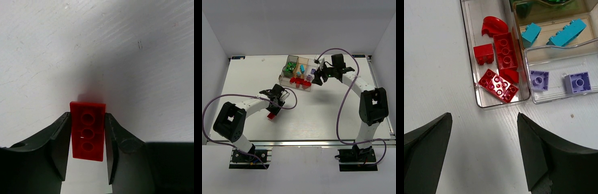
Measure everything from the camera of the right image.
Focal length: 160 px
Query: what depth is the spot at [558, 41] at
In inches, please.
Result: Its depth is about 10.5 inches.
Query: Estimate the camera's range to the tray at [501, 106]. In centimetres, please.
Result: Depth: 27.2 centimetres.
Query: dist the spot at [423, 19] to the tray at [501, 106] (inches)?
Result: Estimated: 9.1 inches.
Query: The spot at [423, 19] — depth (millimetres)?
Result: Approximately 304 millimetres.
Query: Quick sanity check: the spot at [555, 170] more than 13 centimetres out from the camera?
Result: no
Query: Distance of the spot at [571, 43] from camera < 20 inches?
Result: yes
